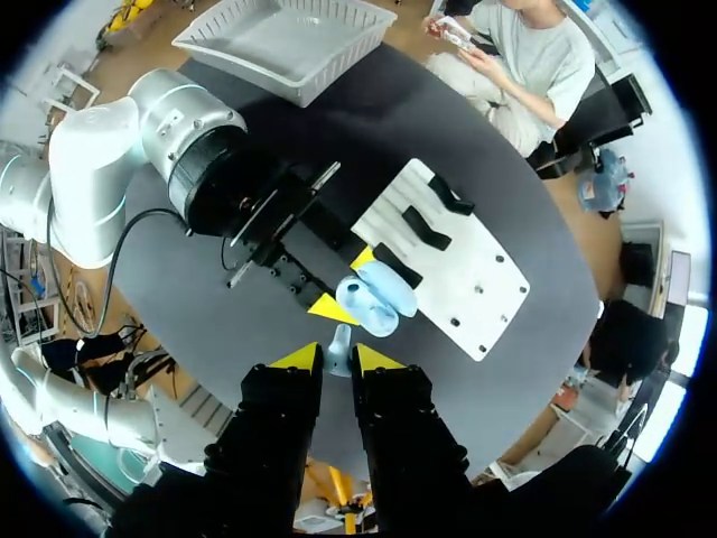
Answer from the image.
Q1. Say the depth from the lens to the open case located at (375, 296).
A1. Approximately 156 millimetres.

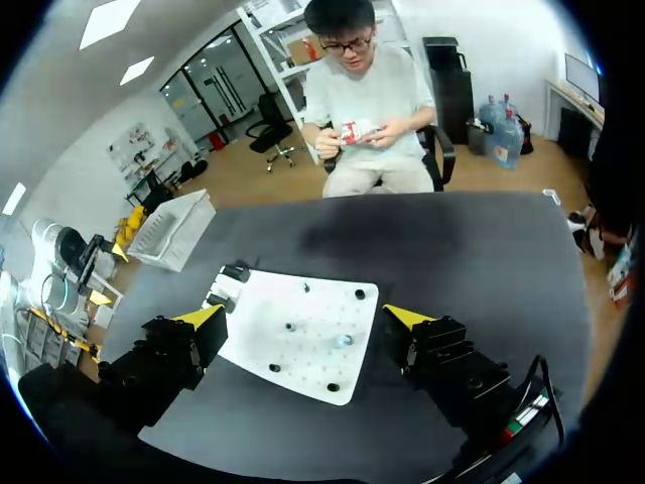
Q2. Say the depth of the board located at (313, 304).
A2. Approximately 282 millimetres.

